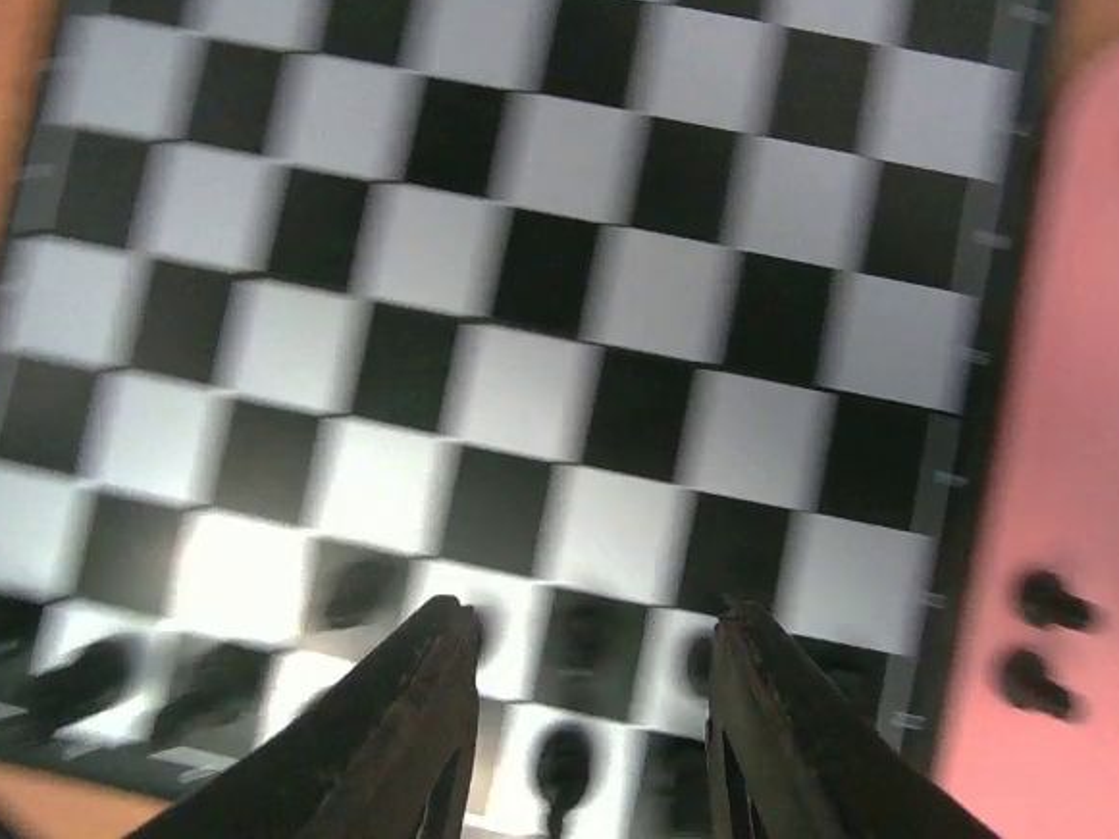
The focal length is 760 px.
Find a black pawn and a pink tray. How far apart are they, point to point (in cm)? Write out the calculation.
Black pawn: at (1048, 607), depth ≈ 19.7 cm
Pink tray: at (1100, 483), depth ≈ 20.9 cm
Gap in the image plane ≈ 3.8 cm
Depth gap = 20.9 − 19.7 = 1.2 cm
Total distance = √(gap in the image plane² + depth gap²) = √(3.8² + 1.2²) = 4.0 cm
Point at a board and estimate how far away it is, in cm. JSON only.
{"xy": [530, 262], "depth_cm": 20.3}
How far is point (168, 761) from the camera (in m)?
0.197
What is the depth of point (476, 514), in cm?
19.9
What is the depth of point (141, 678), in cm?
19.8
